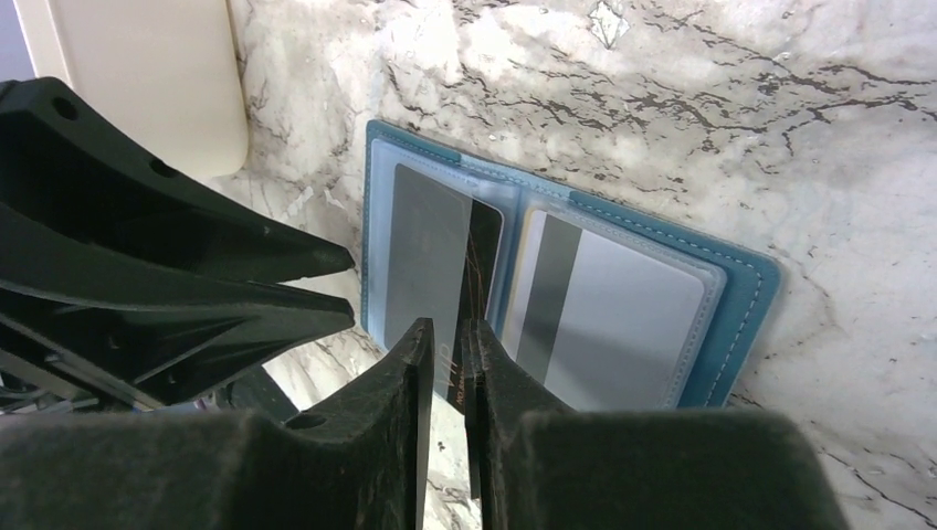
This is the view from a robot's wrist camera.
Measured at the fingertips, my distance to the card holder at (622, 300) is 5.2 cm.
